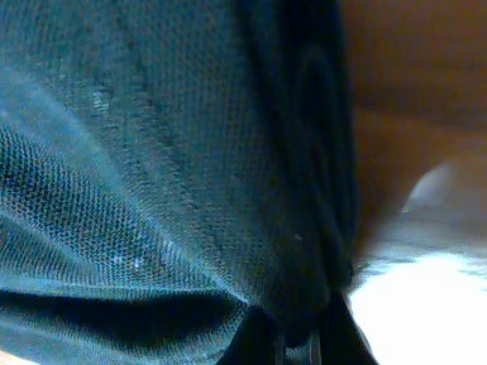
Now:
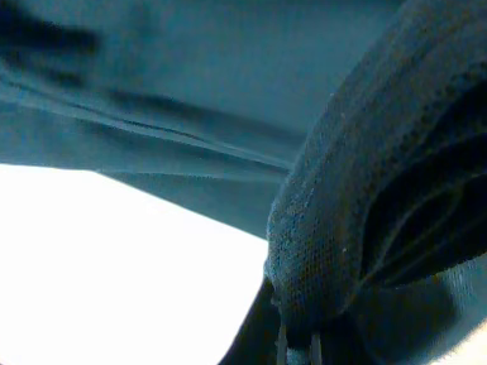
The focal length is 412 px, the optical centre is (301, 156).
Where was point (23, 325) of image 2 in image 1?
out of view
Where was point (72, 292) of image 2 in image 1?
out of view
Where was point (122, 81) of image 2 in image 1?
out of view
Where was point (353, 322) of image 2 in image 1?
on the gripper
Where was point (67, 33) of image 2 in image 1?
out of view
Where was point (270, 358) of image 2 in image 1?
on the gripper
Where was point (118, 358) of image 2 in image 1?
out of view
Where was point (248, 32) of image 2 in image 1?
out of view
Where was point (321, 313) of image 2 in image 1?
on the gripper
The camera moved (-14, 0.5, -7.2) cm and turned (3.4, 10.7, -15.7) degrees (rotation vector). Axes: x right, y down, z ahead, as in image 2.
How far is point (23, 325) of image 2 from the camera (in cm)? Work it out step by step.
In image 1: out of view, so can't triangulate
Depth by eye ≈ 33.3 cm
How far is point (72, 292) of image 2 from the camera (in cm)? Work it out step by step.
In image 1: out of view, so can't triangulate
Depth by eye ≈ 29.3 cm
